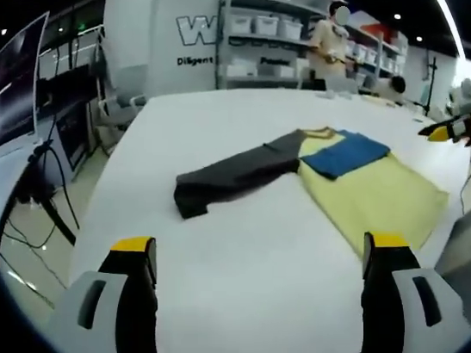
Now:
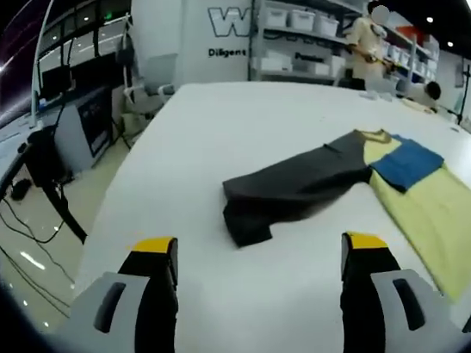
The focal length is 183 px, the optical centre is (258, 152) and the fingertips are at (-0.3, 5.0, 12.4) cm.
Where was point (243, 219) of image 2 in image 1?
[187, 201]
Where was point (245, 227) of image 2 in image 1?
[188, 207]
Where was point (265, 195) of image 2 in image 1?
[203, 183]
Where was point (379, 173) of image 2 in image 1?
[308, 164]
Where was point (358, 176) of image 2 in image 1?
[287, 167]
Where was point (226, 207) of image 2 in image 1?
[175, 194]
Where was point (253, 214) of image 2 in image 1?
[194, 197]
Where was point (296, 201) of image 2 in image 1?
[228, 187]
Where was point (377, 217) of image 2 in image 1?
[300, 199]
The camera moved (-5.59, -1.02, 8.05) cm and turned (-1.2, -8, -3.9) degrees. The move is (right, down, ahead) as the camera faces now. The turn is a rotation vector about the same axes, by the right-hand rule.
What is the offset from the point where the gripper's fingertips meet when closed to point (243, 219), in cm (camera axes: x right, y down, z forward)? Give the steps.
Match in image 1: (187, 201)
Lens distortion: too large to triangulate
Depth: about 17.2 cm
Right of the camera: about -1.5 cm
Down from the camera: about 6.6 cm
Offset = (right, down, depth) - fingertips = (-1.5, 6.6, 17.2) - (-0.3, 5.0, 12.4) = (-1.2, 1.6, 4.8) cm
Between the fingers? no
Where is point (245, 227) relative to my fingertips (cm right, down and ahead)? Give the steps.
Match in image 1: (188, 207)
Lens distortion: too large to triangulate
Depth: about 16.7 cm
Right of the camera: about -1.2 cm
Down from the camera: about 7.3 cm
Offset = (right, down, depth) - fingertips = (-1.2, 7.3, 16.7) - (-0.3, 5.0, 12.4) = (-0.9, 2.3, 4.3) cm
Between the fingers? no
